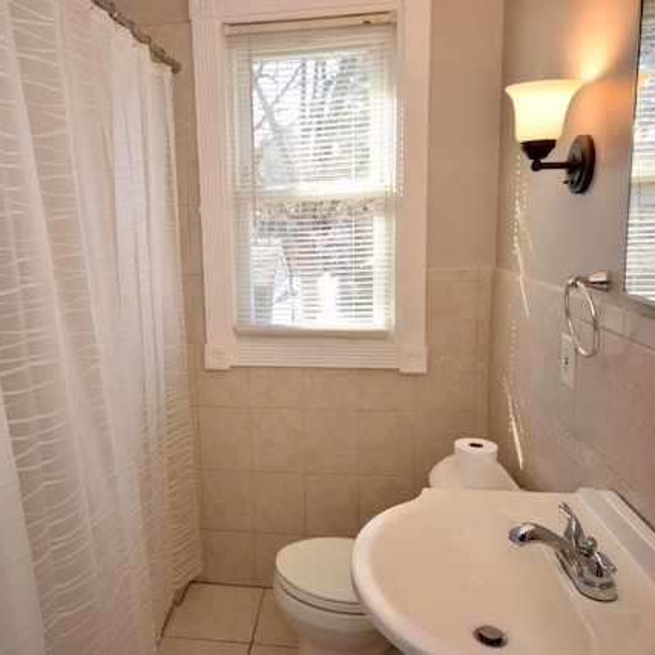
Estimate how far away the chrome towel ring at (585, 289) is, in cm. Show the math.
Edges: (599, 271), (583, 357)
Actual size: about 17.7 cm
Size in pixels = sqrt((599 - 583)^2 + (357 - 271)^2) = 87 px
Focal length: about 610 px
Depth = focal length * actual size / size in pixels = 610 * 17.7 / 87 = 124.1 cm
